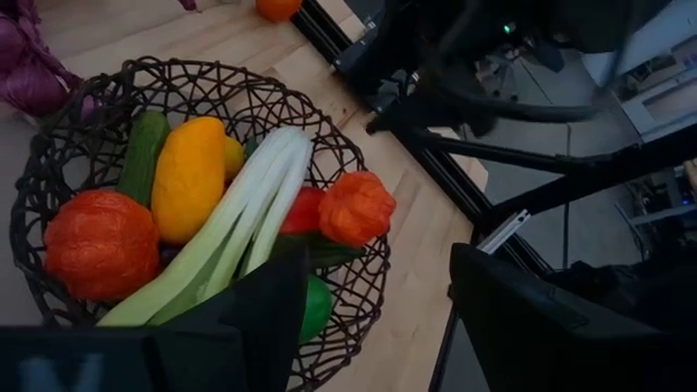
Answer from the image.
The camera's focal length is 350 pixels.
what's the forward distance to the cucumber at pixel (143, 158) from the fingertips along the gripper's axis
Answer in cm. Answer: The remaining forward travel before the fingers are even with the cucumber at pixel (143, 158) is 20.8cm.
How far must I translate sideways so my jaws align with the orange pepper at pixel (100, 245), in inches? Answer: To be in line with the orange pepper at pixel (100, 245), the fingertips should slide 6.8in to the left.
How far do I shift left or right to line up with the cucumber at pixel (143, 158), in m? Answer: The lateral shift required before the jaws line up with the cucumber at pixel (143, 158) is 0.195m to the left.
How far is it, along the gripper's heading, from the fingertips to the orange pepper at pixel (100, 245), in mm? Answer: Along the gripper's pointing direction, the orange pepper at pixel (100, 245) lies ahead of the fingertips by 107mm.
